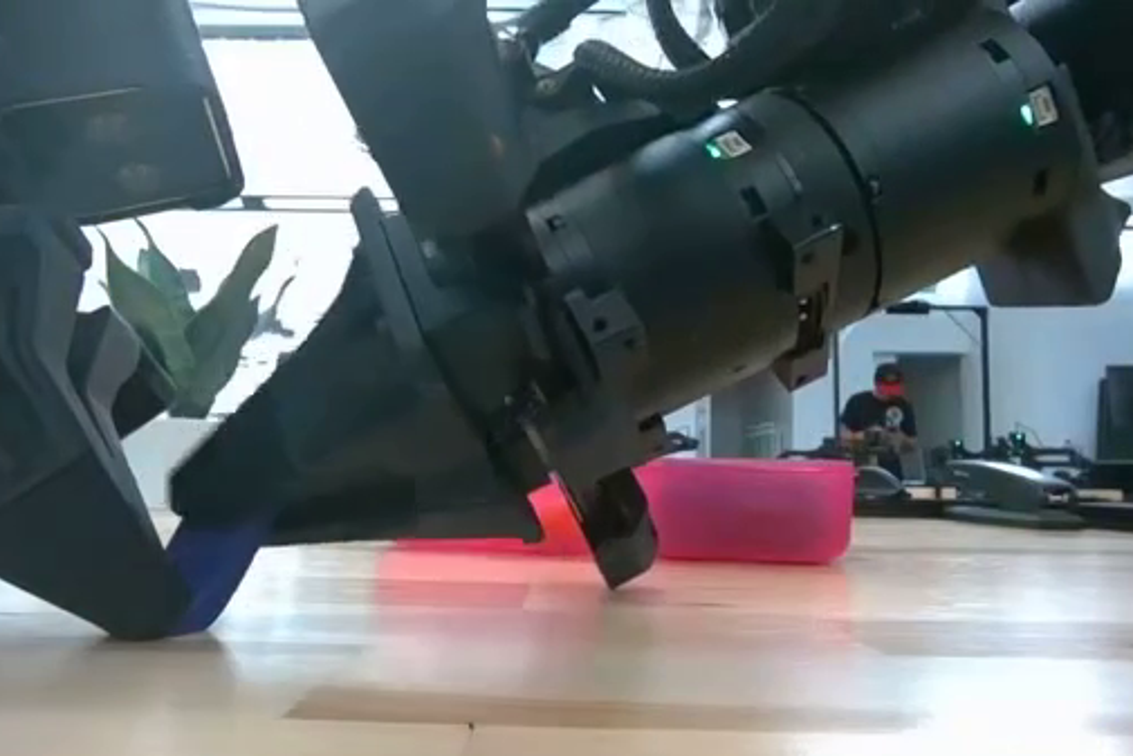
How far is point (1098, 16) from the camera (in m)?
0.167
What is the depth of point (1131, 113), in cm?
16.9
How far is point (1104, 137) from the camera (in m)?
0.177
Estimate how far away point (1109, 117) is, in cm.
17.3
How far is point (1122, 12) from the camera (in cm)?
16.4
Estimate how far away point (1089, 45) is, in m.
0.169
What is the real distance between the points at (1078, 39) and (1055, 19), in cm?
0.9
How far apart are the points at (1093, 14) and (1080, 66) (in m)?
0.011
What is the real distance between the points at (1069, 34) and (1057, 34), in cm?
0.3
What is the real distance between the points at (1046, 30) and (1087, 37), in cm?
1.0
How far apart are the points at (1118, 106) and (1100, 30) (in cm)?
1.8
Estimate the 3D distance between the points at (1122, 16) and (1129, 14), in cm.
0.1
